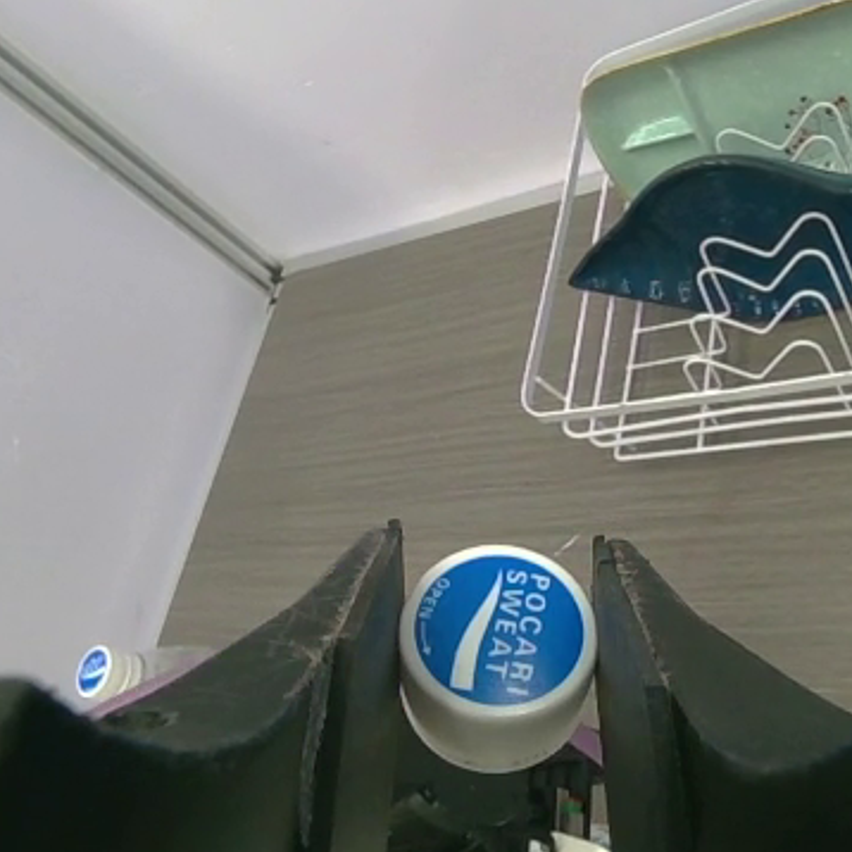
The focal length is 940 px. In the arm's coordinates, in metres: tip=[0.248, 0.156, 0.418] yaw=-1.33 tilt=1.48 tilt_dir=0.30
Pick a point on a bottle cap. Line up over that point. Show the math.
Bottle cap: at (498, 627)
Where the gripper would land: (502, 561)
Offset right in the picture ≈ 0.005 m
Offset up in the picture ≈ -0.016 m
Picture right, in the arm's axes = (cos(yaw), sin(yaw)) = (cos(-1.33), sin(-1.33)) = (0.238, -0.971)
Picture up, in the arm's axes = (-sin(yaw), cos(yaw)) = (0.971, 0.238)
Move = offset right * picture right + offset up * picture up = 0.005 * (0.238, -0.971) + (-0.016) * (0.971, 0.238) = (-0.014, -0.009) m
Goal = tip + move = (0.248, 0.156) + (-0.014, -0.009) = (0.234, 0.147) m
Distance to move = sqrt((-0.014)^2 + (-0.009)^2) = 0.017 m
Lined up before the move (within 0.02 m)? 0.017 < 0.02, so yes
